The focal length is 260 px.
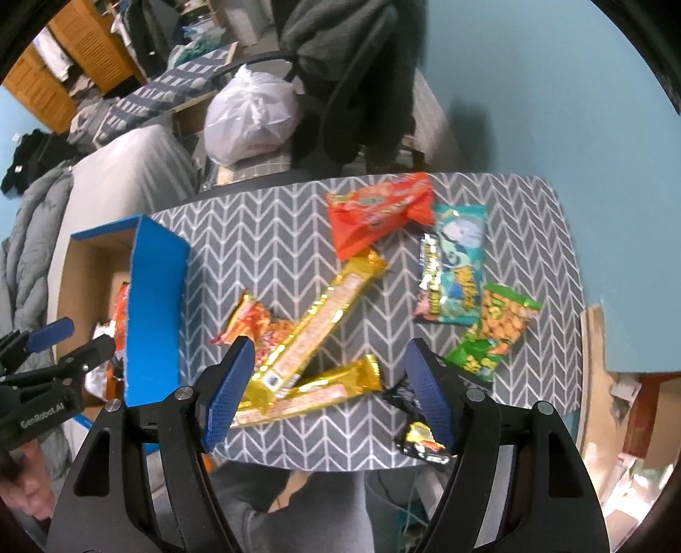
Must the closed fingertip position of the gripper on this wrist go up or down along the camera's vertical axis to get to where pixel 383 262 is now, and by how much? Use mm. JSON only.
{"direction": "up", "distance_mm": 52}

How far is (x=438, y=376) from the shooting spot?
0.084m

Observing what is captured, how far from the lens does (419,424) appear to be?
0.793ft

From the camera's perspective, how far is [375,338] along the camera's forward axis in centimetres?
29.8

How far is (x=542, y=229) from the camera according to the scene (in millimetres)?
298

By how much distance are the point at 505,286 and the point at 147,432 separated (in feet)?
0.969

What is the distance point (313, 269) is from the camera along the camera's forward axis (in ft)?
1.071

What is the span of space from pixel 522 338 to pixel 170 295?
18.73 inches

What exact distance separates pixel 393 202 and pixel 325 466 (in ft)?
1.112

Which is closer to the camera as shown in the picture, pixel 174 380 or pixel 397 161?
pixel 174 380

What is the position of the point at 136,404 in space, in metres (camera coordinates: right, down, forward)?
(-0.219, 0.147, 0.211)

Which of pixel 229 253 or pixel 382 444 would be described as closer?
pixel 382 444

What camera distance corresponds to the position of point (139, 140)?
82.9 cm

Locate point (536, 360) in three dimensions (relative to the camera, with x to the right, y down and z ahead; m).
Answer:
(0.278, 0.114, 0.259)

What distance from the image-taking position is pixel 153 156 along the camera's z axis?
86.8 centimetres

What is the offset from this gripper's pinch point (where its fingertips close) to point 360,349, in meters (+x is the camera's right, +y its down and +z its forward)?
(0.035, 0.050, 0.167)

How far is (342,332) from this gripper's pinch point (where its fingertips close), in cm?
17.7

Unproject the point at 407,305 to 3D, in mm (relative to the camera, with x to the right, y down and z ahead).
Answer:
(92, 36, 302)

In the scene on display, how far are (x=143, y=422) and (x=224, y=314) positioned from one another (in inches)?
10.78

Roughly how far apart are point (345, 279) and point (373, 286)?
4.6 cm

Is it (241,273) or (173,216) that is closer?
(241,273)

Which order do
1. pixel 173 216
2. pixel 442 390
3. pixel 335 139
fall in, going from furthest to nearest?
1. pixel 335 139
2. pixel 173 216
3. pixel 442 390

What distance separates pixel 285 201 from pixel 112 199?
919mm

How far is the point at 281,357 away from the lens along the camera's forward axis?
25.3 cm

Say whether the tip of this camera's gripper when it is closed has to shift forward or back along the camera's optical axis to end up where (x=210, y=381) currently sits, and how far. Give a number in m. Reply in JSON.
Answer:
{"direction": "back", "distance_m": 0.047}

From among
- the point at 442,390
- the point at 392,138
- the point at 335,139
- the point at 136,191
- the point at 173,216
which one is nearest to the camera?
the point at 442,390

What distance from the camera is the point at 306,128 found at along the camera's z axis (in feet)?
2.155
